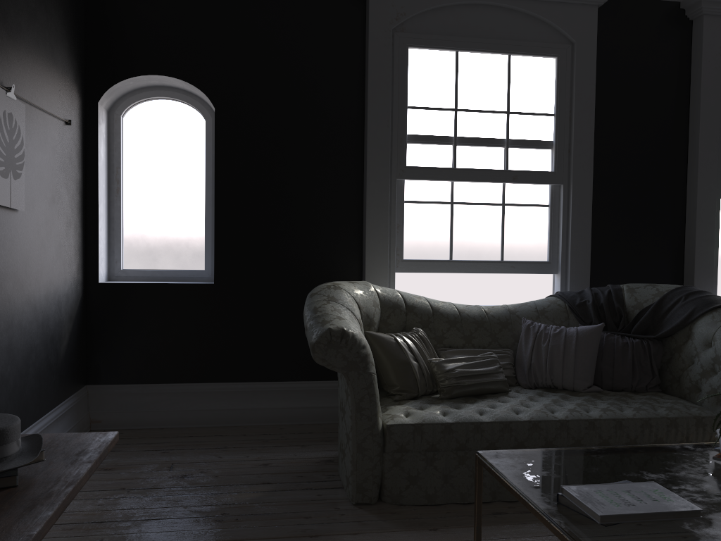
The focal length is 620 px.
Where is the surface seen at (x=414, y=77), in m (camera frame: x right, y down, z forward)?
(0.41, -1.58, 4.80)

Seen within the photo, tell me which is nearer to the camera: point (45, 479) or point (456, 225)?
point (45, 479)

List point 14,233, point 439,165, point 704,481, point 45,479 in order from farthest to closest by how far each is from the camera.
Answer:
point 439,165 > point 14,233 > point 704,481 > point 45,479

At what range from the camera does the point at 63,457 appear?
178 centimetres

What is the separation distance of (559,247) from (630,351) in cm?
123

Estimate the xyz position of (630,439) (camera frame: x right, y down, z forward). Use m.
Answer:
(1.51, 0.88, 3.48)

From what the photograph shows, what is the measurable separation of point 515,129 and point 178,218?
277cm

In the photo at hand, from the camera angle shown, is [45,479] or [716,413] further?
[716,413]

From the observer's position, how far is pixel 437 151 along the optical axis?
15.9 ft

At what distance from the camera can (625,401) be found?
377 cm

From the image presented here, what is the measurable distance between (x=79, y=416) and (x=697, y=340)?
4.14 metres

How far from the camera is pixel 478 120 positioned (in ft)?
16.1

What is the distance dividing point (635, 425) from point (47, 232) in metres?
3.60

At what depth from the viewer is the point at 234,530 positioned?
2.95 metres

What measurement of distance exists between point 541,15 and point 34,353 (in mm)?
4320

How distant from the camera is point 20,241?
3.33 m

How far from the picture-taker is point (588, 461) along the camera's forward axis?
2268 mm

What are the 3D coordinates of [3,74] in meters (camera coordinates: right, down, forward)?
(-1.77, -1.04, 3.10)

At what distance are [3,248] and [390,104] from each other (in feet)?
9.28

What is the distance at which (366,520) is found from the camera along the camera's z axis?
3.08m

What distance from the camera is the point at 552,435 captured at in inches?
134

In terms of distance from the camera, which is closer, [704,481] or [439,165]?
[704,481]

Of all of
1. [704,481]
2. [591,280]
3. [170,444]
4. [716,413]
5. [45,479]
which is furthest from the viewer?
[591,280]
